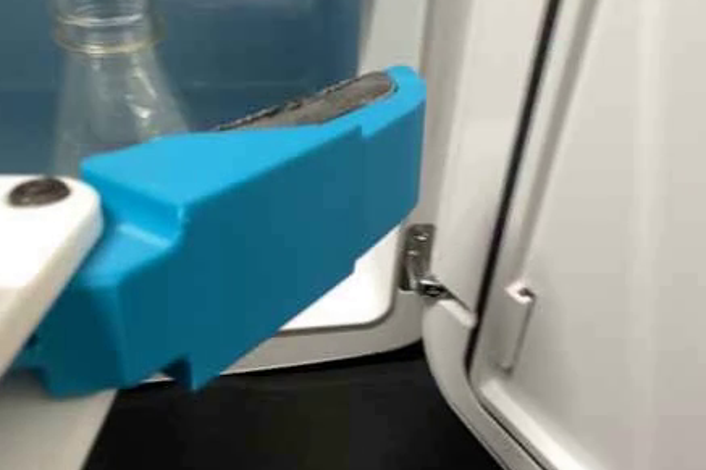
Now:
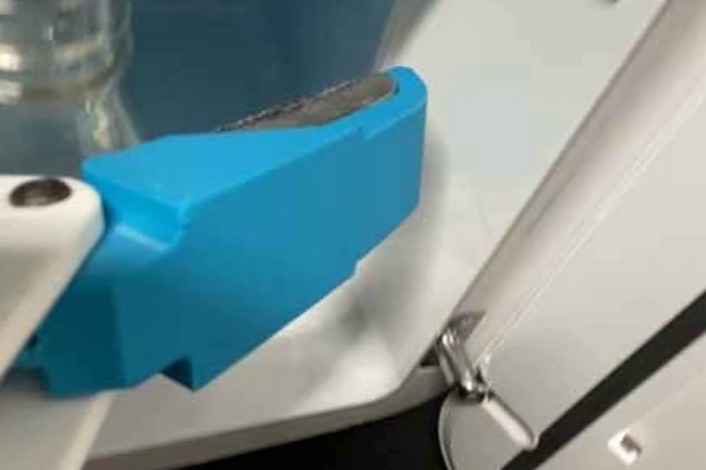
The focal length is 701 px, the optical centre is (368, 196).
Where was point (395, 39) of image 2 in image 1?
[362, 49]
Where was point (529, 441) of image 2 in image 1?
[471, 320]
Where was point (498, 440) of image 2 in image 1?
[456, 330]
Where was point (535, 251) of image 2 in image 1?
[442, 151]
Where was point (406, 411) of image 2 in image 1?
[412, 351]
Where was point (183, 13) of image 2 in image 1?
[263, 92]
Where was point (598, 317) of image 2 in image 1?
[479, 183]
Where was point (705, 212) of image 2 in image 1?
[504, 69]
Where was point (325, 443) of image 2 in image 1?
[340, 369]
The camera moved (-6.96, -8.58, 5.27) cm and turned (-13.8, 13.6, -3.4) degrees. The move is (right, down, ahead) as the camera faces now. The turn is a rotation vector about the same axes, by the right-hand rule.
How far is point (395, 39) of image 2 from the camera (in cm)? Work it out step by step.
Same point in image 1: (362, 49)
Lens distortion: small
With the camera's turn undone = (362, 49) rotated by (13.8, -13.6, 3.4) degrees = (199, -155)
Parallax in x = 199 − 395 = -196 px
Pixels from centre = 199 − 368 = -169 px
Depth = (focal length × move right − pixels from centre × move ahead) ÷ parallax = (701 × (-6.96) − (-169) × 5.27) ÷ (-196) = (-4878.96 − (-890.63)) ÷ (-196) = -3988.33 ÷ (-196) = 20.3 cm
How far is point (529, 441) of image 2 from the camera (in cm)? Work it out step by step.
Same point in image 1: (471, 320)
Lens distortion: small
With the camera's turn undone = (471, 320) rotated by (13.8, -13.6, 3.4) degrees = (300, 150)
Parallax in y = 150 − 441 = -291 px
Pixels from centre = 150 − 196 = -46 px
Depth = (focal length × move down − pixels from centre × move ahead) ÷ parallax = (701 × (-8.58) − (-46) × 5.27) ÷ (-291) = (-6014.58 − (-242.42)) ÷ (-291) = -5772.16 ÷ (-291) = 19.8 cm
